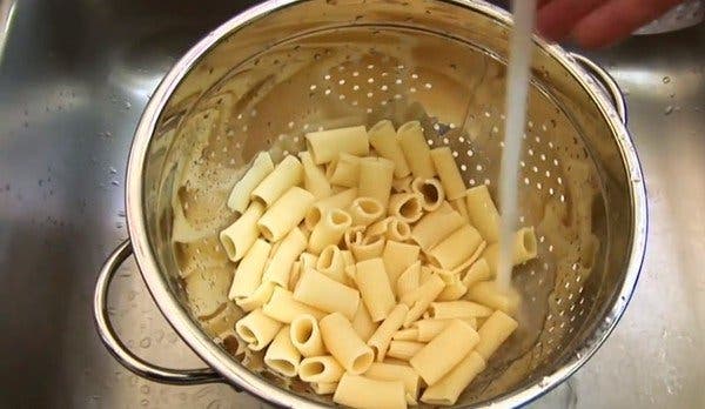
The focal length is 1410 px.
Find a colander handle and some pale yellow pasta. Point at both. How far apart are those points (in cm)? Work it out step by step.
Colander handle: at (121, 347), depth ≈ 73.7 cm
Pale yellow pasta: at (444, 351), depth ≈ 78.9 cm
Offset across the image ≈ 17.3 cm
Depth offset = 78.9 - 73.7 = 5.2 cm
Total distance = √(offset across the image² + depth offset²) = √(17.3² + 5.2²) = 18.1 cm
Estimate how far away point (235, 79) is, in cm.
82.7
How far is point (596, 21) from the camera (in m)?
0.780
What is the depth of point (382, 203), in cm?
85.6
